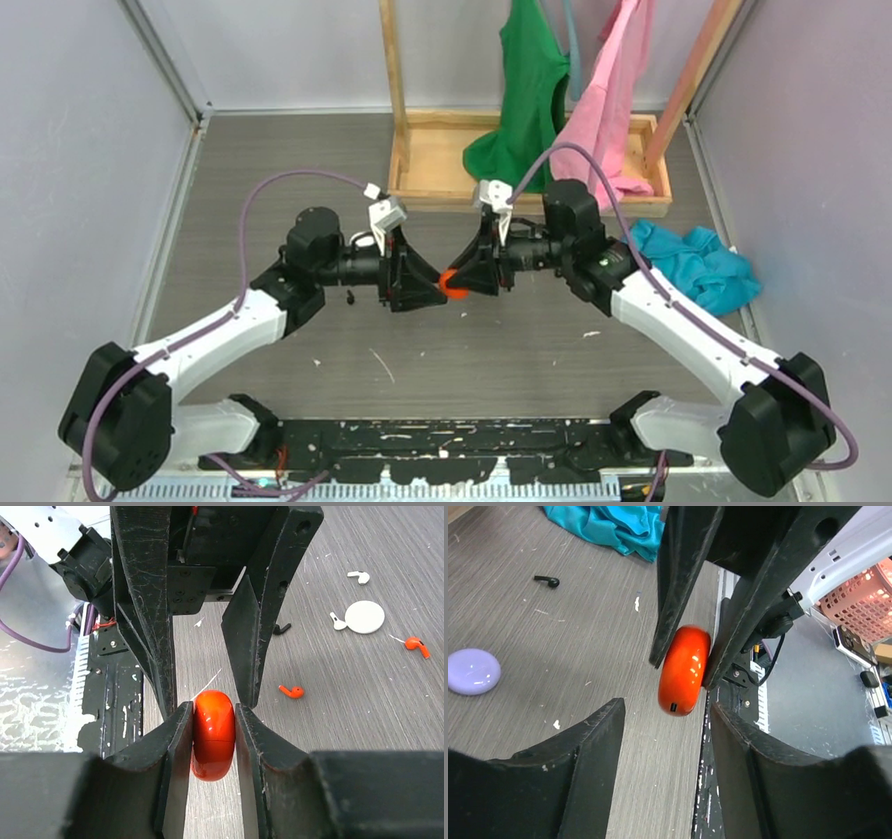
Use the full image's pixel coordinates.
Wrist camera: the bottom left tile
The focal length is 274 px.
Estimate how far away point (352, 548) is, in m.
0.45
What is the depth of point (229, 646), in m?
0.19
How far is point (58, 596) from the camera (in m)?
0.57
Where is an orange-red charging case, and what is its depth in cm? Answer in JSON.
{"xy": [213, 739], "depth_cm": 12.8}
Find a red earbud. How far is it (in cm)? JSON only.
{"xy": [293, 692], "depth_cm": 36.0}
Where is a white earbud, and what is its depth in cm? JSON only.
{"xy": [362, 576], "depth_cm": 41.1}
